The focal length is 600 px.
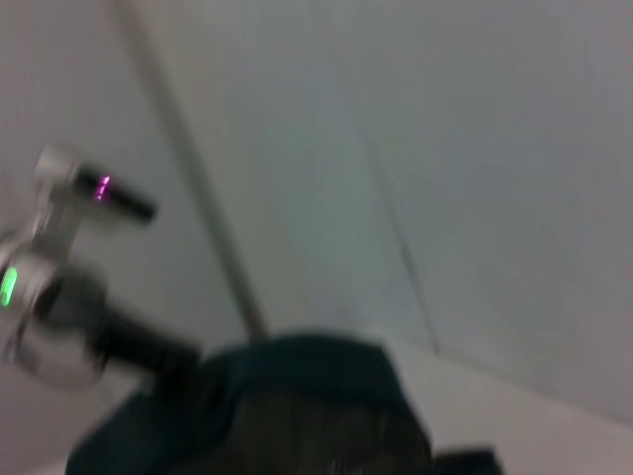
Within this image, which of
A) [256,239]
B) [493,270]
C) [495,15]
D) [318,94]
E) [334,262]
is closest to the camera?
[495,15]

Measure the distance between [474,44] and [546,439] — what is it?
365mm

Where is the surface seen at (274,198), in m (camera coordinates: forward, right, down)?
(0.954, -0.078, -0.066)

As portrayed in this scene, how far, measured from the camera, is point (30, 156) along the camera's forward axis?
1.385 meters

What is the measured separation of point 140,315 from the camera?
4.893 feet

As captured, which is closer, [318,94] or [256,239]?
[318,94]

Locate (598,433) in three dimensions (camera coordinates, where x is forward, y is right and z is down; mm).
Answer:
(547, 249, 176)

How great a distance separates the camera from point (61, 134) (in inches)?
54.82

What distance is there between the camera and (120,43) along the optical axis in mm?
1396

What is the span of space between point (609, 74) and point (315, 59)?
349 millimetres

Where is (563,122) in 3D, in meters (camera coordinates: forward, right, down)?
(0.440, 0.175, -0.086)

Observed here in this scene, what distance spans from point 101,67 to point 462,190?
110.4 cm

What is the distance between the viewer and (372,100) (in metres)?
0.613

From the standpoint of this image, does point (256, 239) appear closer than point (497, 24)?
No

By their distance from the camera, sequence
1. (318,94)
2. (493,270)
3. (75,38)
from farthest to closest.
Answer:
1. (75,38)
2. (318,94)
3. (493,270)

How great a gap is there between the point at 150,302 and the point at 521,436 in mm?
1099

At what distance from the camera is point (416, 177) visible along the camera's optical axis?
23.86 inches

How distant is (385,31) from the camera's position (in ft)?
1.806

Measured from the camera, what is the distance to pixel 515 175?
1.635ft

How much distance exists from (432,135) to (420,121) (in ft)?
0.059

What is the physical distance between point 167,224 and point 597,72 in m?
1.210

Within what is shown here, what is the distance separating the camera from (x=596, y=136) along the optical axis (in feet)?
1.388

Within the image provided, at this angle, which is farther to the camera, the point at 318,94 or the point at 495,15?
the point at 318,94
